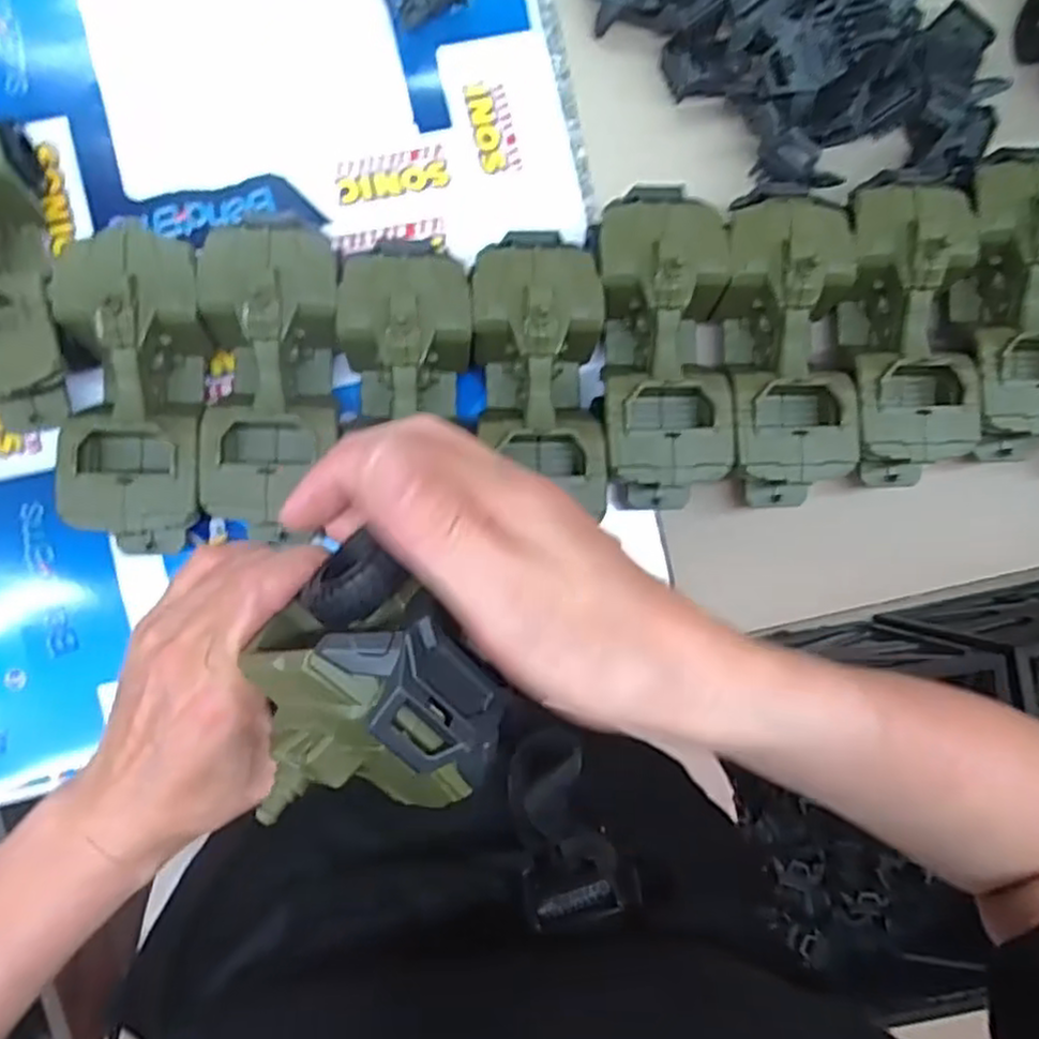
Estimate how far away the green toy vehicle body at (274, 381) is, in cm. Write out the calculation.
Opposite edges: (266, 222), (266, 542)
Physical size: about 19.9 cm
Apparent size = 542 - 222 = 320 px
Focal length: about 770 px
Distance = focal length * physical size / apparent size = 770 * 19.9 / 320 = 47.9 cm
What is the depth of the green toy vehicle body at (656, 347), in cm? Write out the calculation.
Opposite edges: (662, 188), (668, 509)
Physical size: about 20.7 cm
Apparent size = sqrt((668 - 662)^2 + (509 - 188)^2) = 321 px
Distance = focal length * physical size / apparent size = 770 * 20.7 / 321 = 49.7 cm
